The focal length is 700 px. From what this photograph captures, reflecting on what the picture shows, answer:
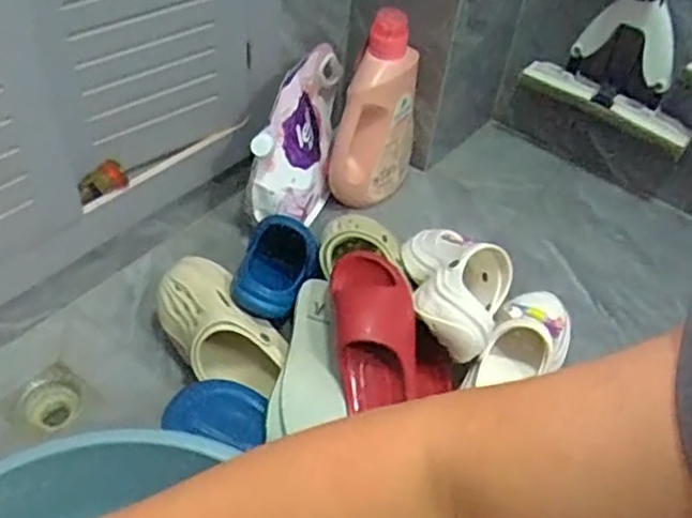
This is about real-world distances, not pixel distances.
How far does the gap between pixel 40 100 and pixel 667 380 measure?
791mm

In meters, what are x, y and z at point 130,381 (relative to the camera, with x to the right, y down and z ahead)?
(-0.294, 0.167, 0.947)

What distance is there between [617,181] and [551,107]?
0.644 ft

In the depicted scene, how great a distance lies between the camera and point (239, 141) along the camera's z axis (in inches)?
46.13

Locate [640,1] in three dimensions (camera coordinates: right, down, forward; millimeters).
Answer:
(470, -412, 1112)

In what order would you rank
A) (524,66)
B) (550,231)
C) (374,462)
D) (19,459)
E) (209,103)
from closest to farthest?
1. (374,462)
2. (19,459)
3. (209,103)
4. (550,231)
5. (524,66)

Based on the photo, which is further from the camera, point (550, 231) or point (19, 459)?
point (550, 231)

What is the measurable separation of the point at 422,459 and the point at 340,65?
1020 millimetres

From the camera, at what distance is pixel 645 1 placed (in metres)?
1.097

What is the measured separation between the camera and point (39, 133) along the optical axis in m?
0.860

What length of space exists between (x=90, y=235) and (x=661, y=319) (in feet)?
3.065

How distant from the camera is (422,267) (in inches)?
39.29

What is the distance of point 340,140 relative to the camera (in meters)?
1.181

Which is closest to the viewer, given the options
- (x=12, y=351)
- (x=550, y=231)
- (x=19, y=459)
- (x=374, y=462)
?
(x=374, y=462)

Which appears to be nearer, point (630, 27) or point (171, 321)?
point (171, 321)

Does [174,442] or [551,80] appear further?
[551,80]

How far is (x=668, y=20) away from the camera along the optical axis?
3.664ft

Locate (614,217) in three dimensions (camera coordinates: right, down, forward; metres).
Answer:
(0.511, -0.078, 1.324)

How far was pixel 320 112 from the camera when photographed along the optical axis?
121.6 centimetres

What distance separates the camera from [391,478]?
302mm

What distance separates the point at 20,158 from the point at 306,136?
1.453ft

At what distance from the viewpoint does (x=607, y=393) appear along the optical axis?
27.1 cm

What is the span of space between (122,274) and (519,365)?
60.5 centimetres
